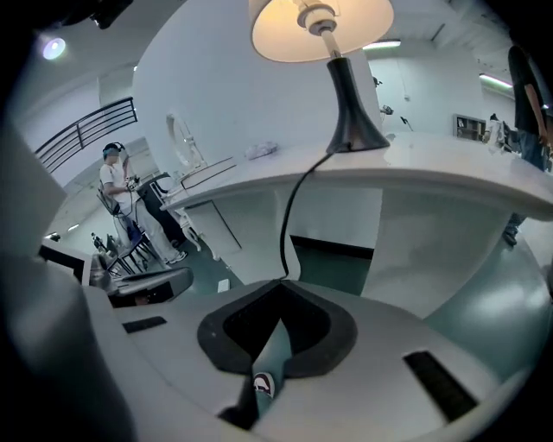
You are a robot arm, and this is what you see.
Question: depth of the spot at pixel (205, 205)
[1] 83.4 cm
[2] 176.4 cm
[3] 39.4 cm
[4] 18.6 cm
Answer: [3]

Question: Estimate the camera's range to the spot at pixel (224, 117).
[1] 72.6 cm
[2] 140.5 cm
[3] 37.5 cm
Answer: [1]

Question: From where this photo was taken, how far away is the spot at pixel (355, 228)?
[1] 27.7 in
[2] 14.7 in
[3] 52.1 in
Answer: [1]

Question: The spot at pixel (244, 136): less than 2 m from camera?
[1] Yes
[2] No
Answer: [1]

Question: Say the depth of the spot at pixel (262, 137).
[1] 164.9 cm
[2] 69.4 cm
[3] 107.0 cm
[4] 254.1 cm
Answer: [2]

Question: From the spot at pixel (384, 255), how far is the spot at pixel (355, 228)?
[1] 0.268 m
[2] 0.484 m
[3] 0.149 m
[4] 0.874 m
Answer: [2]

